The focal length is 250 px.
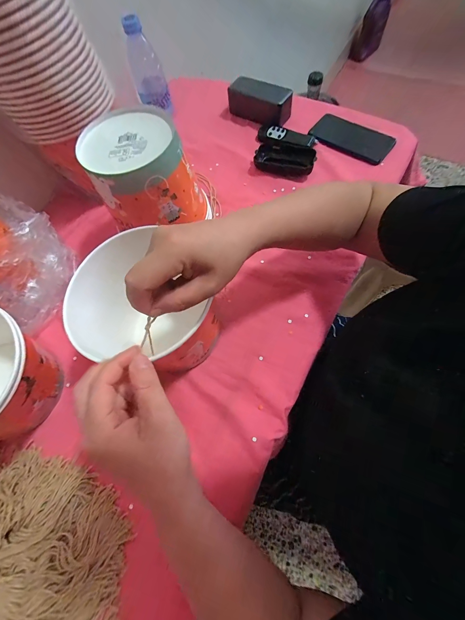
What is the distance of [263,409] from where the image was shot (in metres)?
0.343

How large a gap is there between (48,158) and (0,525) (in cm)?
50.2

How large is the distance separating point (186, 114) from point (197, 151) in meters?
0.124

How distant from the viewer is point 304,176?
0.477 meters

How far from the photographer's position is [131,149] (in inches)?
13.04

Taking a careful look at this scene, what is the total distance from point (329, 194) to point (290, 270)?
0.141m

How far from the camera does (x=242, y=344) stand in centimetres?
37.8

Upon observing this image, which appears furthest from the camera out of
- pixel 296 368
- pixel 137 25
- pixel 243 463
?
pixel 137 25

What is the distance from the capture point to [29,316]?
1.315ft

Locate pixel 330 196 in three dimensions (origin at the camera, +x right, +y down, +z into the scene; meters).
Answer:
(0.111, -0.129, 0.287)

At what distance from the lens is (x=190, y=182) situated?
37.1 centimetres

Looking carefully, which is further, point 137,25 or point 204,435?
point 137,25

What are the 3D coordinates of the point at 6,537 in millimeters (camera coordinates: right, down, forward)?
(-244, 245, 274)

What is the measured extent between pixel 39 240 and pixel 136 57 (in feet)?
1.314

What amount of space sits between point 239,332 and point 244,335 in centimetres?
1.0

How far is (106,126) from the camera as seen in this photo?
35.1 cm

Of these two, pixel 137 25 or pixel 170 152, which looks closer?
pixel 170 152

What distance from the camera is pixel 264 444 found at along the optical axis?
0.327 metres

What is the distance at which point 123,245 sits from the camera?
303mm

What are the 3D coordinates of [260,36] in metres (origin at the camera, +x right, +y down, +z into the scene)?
(0.056, -0.546, 0.507)

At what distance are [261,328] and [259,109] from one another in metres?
0.470

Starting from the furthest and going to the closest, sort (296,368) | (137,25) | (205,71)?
(205,71), (137,25), (296,368)

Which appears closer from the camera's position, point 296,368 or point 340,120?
point 296,368
